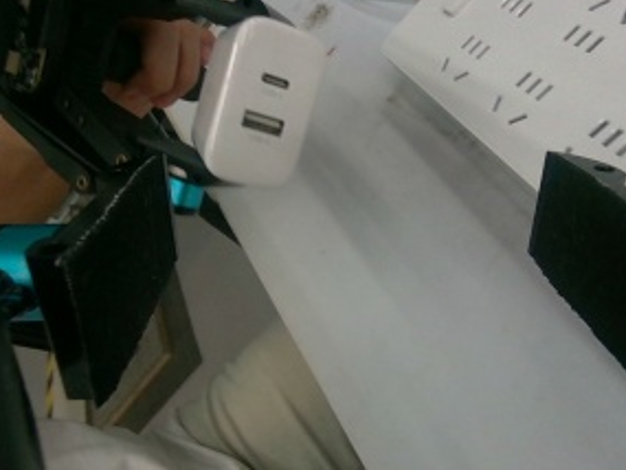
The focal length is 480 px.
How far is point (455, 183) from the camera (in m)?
0.238
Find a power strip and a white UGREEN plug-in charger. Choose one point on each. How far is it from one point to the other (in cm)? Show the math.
Power strip: pixel (583, 60), depth ~ 18.4 cm
White UGREEN plug-in charger: pixel (269, 58), depth ~ 15.2 cm
Offset across the image ~ 11.9 cm
Depth offset = 18.4 - 15.2 = 3.2 cm
Straight-line distance = sqrt(offset across the image**2 + depth offset**2) = sqrt(11.9**2 + 3.2**2) = 12.3 cm
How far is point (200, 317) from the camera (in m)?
1.504
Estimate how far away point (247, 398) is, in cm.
41.6
